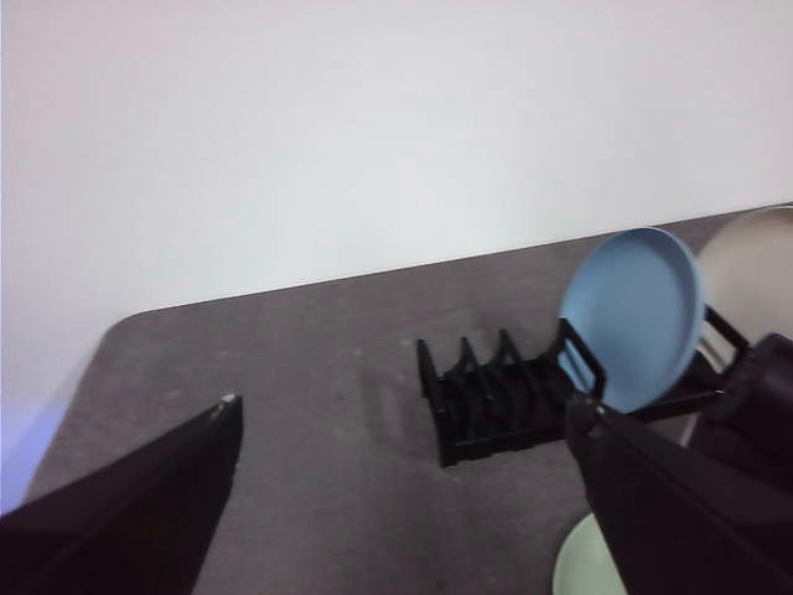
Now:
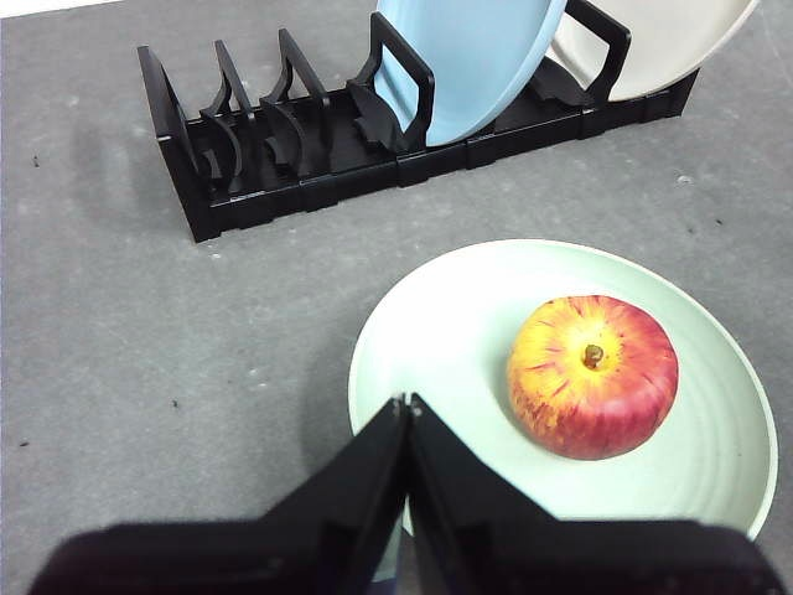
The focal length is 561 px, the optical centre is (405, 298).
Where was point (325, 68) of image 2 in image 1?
[518, 335]
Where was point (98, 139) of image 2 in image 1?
[376, 383]
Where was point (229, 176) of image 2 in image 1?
[465, 424]
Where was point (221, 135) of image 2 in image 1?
[459, 393]
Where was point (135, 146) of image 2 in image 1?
[399, 390]
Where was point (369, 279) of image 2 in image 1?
[559, 510]
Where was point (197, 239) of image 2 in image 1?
[443, 465]
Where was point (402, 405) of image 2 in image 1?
on the gripper
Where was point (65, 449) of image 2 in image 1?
out of view
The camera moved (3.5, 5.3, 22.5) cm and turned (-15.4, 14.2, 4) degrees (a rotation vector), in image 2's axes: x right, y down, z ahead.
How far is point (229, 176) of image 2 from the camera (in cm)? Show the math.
In image 1: (465, 424)
Lens distortion: small
Without the rotation = (465, 424) rotated by (15.4, -14.2, -4) degrees = (328, 271)
Shift in x = 328 - 229 = 99 px
Pixels from centre = 328 - 405 = -77 px
Depth = (focal length * move right - pixels from centre * move ahead) / shift = (561 * 3.5 - (-77) * 22.5) / 99 = (1963.5 - (-1732.5)) / 99 = 3696 / 99 = 37.3 cm
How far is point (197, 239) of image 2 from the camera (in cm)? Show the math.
In image 1: (443, 465)
Lens distortion: small
Without the rotation = (443, 465) rotated by (15.4, -14.2, -4) degrees = (310, 312)
Shift in x = 310 - 197 = 113 px
Pixels from centre = 310 - 405 = -95 px
Depth = (focal length * move right - pixels from centre * move ahead) / shift = (561 * 3.5 - (-95) * 22.5) / 113 = (1963.5 - (-2137.5)) / 113 = 4101 / 113 = 36.3 cm
